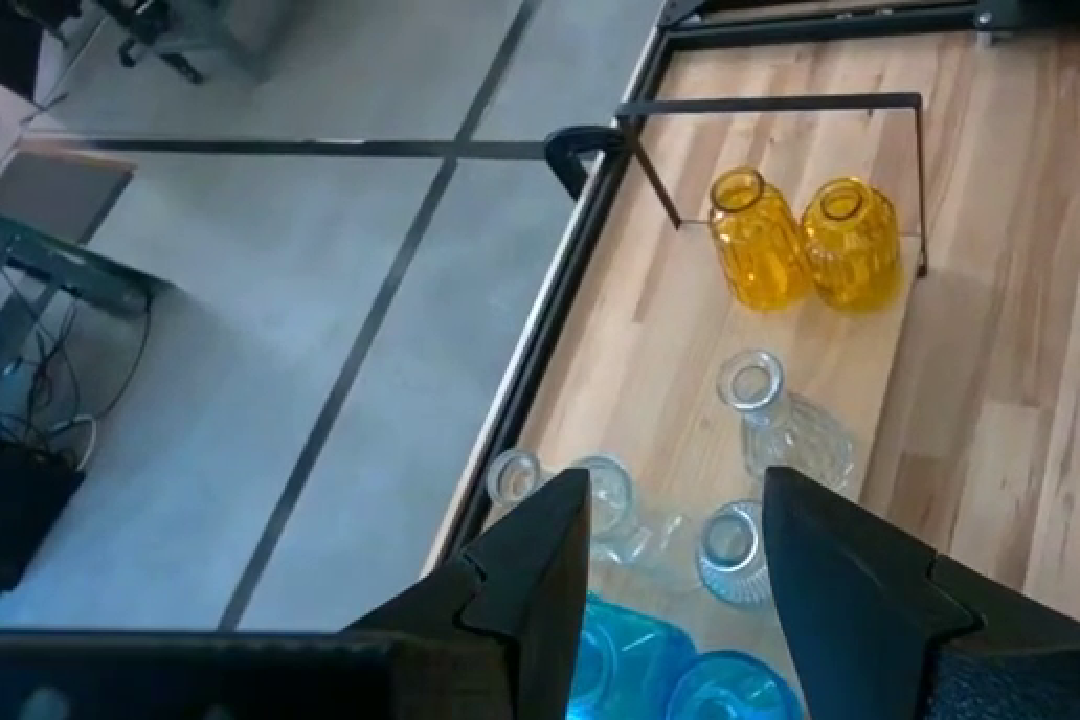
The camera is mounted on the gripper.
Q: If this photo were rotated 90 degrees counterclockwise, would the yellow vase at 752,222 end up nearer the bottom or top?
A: top
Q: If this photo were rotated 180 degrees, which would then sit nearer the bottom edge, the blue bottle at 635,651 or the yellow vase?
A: the yellow vase
